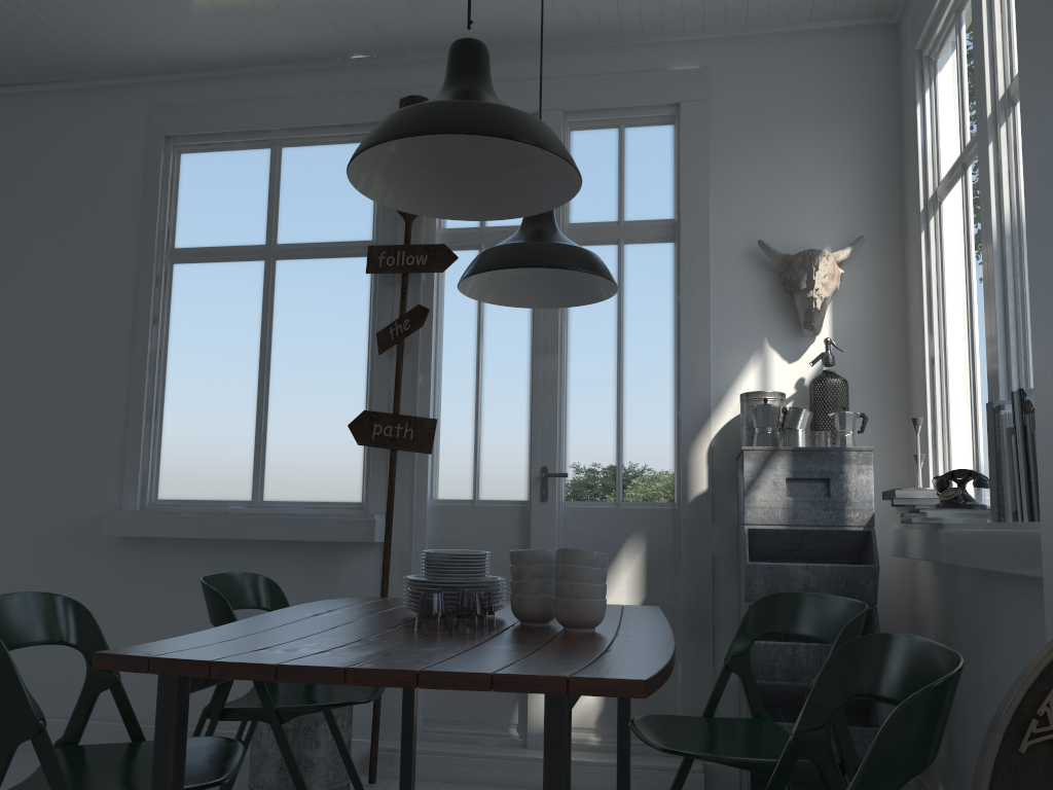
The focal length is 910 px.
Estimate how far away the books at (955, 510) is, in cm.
321.1
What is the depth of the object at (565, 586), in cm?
247.6
